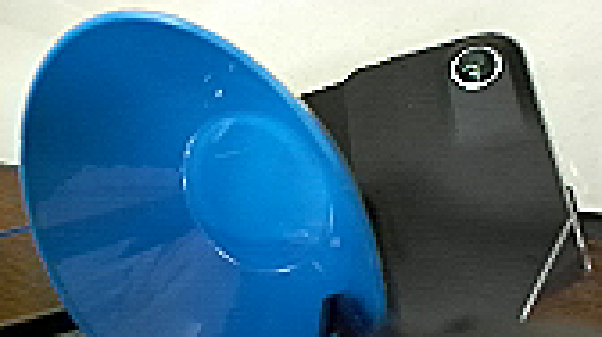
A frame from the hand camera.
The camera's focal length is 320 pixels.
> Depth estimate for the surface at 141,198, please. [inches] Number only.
7.5
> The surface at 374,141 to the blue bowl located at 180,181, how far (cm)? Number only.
30.8
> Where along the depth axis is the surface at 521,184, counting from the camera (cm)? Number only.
35.9
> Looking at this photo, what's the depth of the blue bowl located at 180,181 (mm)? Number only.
195
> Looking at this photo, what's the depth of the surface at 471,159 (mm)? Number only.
388
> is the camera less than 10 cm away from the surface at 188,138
no
